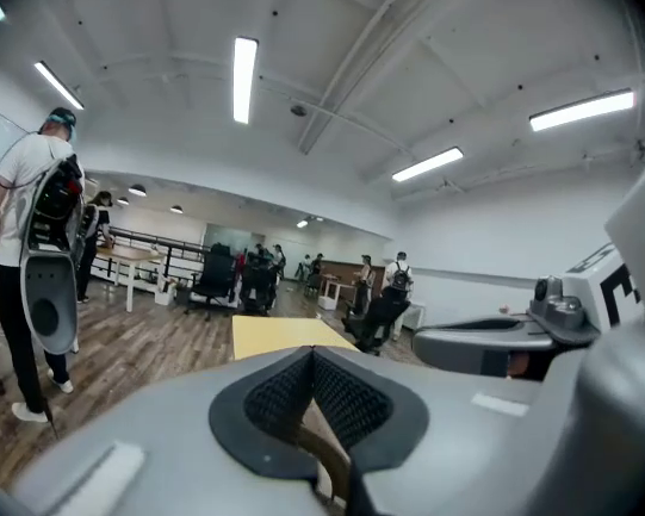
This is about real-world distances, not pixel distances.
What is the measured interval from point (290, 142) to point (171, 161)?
2.364m

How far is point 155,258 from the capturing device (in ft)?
6.984

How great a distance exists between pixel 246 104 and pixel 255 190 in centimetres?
164.4

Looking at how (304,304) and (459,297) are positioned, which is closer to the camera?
(459,297)

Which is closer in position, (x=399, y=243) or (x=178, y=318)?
(x=178, y=318)

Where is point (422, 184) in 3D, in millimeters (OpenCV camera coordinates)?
(2187, -1601, 3494)

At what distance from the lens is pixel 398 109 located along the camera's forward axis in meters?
2.031

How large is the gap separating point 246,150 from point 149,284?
10.275 ft

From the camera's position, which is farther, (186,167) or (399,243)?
(399,243)

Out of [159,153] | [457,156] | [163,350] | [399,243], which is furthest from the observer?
[399,243]

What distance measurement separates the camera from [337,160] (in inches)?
141.52

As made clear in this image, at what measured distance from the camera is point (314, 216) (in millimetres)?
3698

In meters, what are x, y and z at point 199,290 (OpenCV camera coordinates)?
(-1.800, 0.477, 2.288)

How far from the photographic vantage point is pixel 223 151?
110.73 inches

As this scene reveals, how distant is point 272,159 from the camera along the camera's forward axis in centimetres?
319.3

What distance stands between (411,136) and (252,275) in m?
3.379

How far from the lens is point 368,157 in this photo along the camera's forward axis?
328.6cm

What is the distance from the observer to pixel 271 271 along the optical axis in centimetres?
265.6

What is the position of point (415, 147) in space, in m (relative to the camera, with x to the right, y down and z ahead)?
(1.627, -1.913, 2.651)

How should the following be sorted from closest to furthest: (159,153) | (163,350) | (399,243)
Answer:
(163,350) < (159,153) < (399,243)

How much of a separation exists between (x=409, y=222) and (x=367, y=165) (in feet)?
5.859

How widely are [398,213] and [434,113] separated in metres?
2.747

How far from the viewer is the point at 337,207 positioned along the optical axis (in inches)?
148.76
